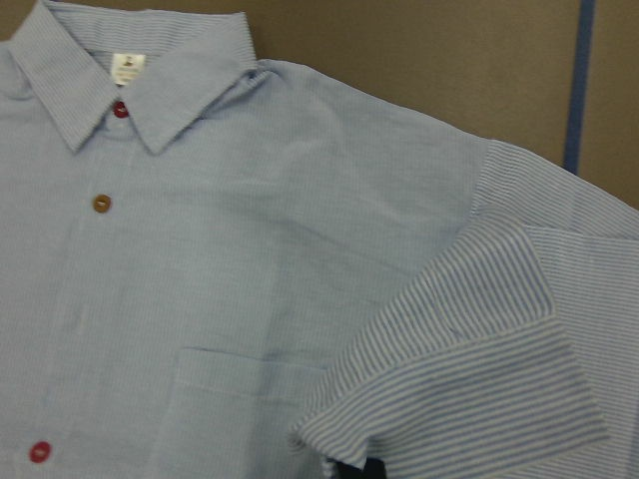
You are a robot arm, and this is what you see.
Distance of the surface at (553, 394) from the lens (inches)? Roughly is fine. 10 inches.
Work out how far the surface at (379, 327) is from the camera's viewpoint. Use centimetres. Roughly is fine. Estimated at 27 centimetres.
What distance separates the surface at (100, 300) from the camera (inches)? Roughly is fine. Estimated at 12 inches.
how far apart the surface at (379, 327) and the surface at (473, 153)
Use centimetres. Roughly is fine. I get 13 centimetres.
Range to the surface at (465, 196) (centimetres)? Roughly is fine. About 30 centimetres from the camera.
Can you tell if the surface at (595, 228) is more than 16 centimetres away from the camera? Yes.
